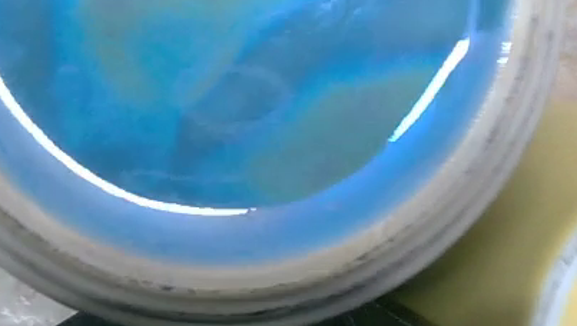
In this picture, how far from the camera is the surface at <549, 3> (inches)?
2.9 inches
Determine whether the surface at <194, 272> is positioned farther from the camera than the surface at <443, 270>. Yes or no?
no
Quick check: how far is the surface at <194, 272> from the surface at <443, 270> (inches)?
2.1 inches
If I'm looking through this camera, how far away is the surface at <362, 49> (inches)?
2.8 inches
camera distance: the surface at <533, 150> less than the surface at <37, 145>? Yes or no?
no
